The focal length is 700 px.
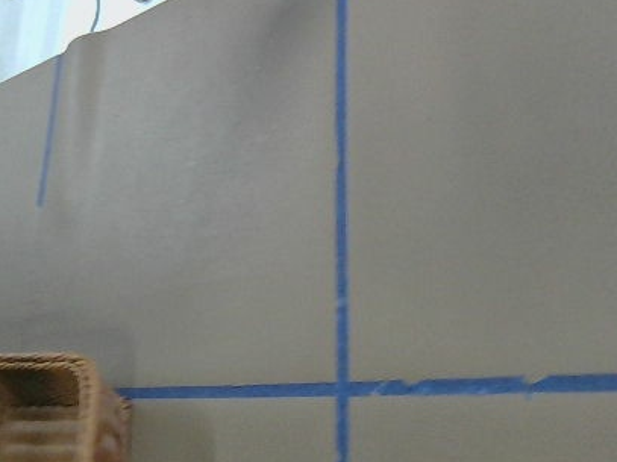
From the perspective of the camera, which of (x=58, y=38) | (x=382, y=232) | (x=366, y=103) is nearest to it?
(x=382, y=232)

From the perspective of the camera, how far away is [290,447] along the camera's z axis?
50.5cm

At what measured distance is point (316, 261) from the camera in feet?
1.744

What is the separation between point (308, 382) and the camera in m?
0.510

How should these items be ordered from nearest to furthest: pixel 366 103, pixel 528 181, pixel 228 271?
pixel 528 181, pixel 366 103, pixel 228 271

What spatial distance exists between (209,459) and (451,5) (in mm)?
389

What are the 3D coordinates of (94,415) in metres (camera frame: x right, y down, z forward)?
(-0.167, 0.145, 0.541)

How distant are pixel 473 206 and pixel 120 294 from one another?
350 millimetres

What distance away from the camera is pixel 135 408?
60.5cm

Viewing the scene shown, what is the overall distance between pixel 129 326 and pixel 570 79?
0.419 metres

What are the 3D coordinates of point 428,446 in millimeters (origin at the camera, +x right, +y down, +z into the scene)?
(75, 135, 447)

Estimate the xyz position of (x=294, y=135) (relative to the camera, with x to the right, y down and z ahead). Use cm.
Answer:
(-1.1, -7.9, 57.6)

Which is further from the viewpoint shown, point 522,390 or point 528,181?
point 528,181

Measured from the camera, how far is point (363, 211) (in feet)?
1.701

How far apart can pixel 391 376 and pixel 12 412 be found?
41.8cm

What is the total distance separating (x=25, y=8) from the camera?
1.134 metres

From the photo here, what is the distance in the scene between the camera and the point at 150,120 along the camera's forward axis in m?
0.692

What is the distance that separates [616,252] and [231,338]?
0.290 meters

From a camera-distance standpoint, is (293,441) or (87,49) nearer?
(293,441)

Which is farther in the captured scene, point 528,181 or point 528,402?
point 528,181

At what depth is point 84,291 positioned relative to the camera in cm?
68.8

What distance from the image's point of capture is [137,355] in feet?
2.034

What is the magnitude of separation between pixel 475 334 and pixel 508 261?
50 mm
